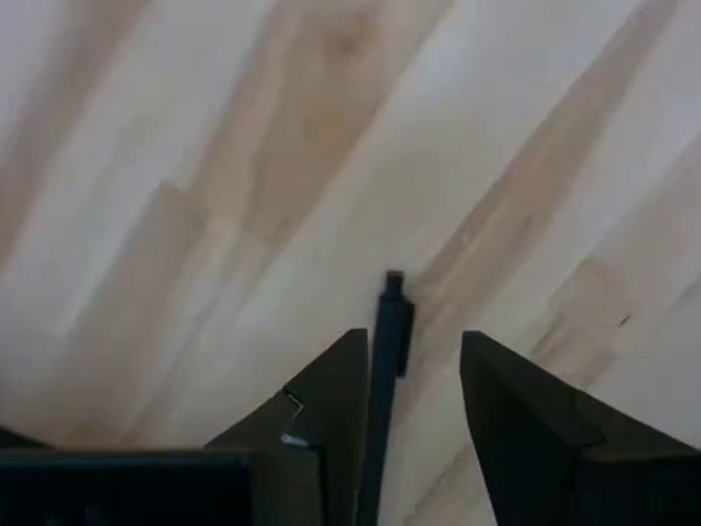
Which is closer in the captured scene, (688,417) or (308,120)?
(308,120)

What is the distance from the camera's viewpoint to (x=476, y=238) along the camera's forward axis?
131 millimetres

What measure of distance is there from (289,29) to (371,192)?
0.141 feet

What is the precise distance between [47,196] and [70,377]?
0.185 feet

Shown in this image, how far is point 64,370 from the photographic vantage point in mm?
141

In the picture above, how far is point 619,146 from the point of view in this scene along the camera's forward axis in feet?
0.414

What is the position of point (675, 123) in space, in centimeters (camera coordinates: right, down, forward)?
(9.0, -3.9, 12.6)

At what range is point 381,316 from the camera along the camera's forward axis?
13.4 cm

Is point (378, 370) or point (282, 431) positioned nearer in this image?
point (282, 431)

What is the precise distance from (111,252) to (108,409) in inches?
2.17

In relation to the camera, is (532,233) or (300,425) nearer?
(300,425)

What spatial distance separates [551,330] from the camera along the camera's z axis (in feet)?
0.474

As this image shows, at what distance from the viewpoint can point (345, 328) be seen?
5.37 inches

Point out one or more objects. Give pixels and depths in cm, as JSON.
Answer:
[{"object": "dark pen", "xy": [386, 364], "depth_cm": 13.8}]

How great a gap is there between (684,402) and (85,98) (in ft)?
0.676

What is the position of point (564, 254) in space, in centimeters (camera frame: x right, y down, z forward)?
(6.3, -0.2, 13.6)

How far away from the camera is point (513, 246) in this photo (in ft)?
0.437

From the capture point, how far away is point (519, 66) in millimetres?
117
